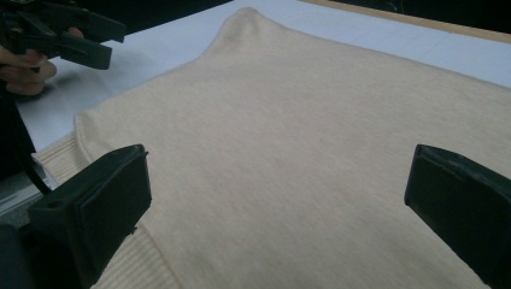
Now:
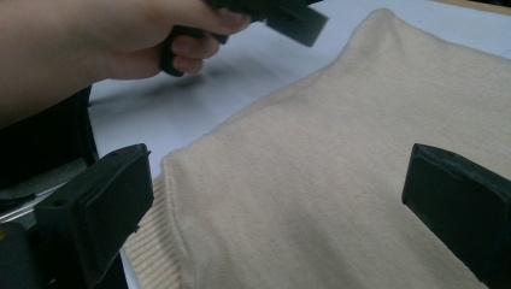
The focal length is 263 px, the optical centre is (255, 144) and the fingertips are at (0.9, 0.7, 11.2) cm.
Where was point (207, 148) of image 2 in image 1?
[114, 106]
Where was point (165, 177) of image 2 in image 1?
[78, 127]
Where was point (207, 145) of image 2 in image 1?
[114, 104]
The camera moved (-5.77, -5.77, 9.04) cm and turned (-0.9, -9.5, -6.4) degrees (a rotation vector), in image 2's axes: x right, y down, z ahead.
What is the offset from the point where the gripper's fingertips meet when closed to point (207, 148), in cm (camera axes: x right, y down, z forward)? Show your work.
In image 1: (114, 106)
Lens distortion: small
With the camera's turn undone = (114, 106) rotated by (0.9, 9.5, 6.4) degrees = (170, 92)
Shift in y = 92 - 148 = -56 px
Pixels from centre = 92 - 144 = -52 px
Depth = (focal length · move down - pixels from centre · move ahead) / shift = (263 · (-5.77) - (-52) · 9.04) / (-56) = (-1517.51 - (-470.08)) / (-56) = -1047.43 / (-56) = 18.7 cm
Right of the camera = (x - centre x) · depth / focal length = (207 - 255) · 18.7 / 263 = -3.4 cm
Down from the camera = (y - centre y) · depth / focal length = (148 - 144) · 18.7 / 263 = 0.3 cm
From the fingertips = (right, down, depth) - fingertips = (-3.4, 0.3, 18.7) - (0.9, 0.7, 11.2) = (-4.3, -0.4, 7.5) cm
Is that point where the fingertips would close? no
